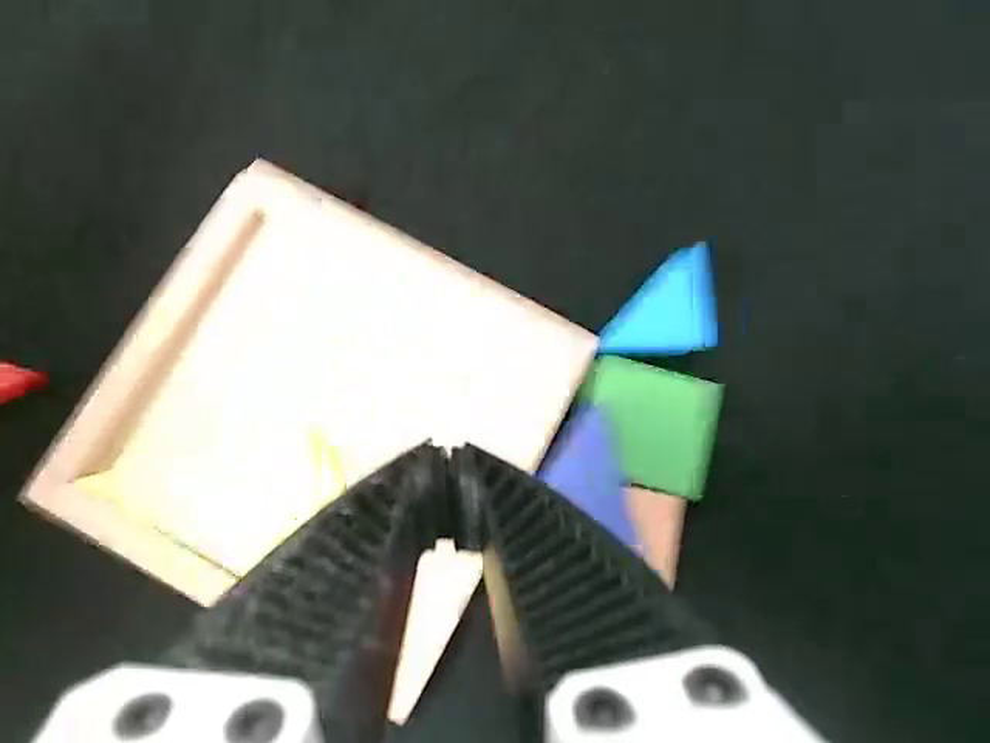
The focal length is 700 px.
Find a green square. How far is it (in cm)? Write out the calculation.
Position in the image: (661, 410)
Edge pixels: (631, 482), (661, 368)
Apparent size = √((661 - 631)² + (482 - 368)²) = 118 px
Physical size ≈ 3.6 cm
Depth = focal length · physical size / apparent size = 700 · 3.6 / 118 = 21.4 cm
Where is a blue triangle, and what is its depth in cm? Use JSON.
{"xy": [669, 318], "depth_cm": 22.1}
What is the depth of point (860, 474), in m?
0.22
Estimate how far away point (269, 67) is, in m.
0.25
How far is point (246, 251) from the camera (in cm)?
22.7
